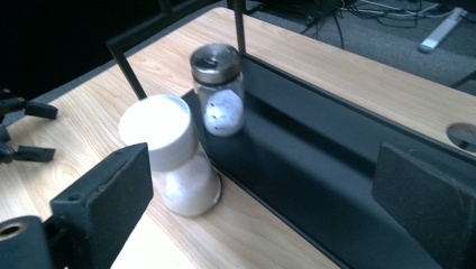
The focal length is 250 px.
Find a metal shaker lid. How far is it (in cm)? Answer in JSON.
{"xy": [216, 62], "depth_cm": 25.2}
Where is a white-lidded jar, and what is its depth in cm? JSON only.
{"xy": [156, 123], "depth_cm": 17.9}
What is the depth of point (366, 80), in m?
0.38
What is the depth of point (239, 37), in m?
0.40
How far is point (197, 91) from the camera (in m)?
0.28
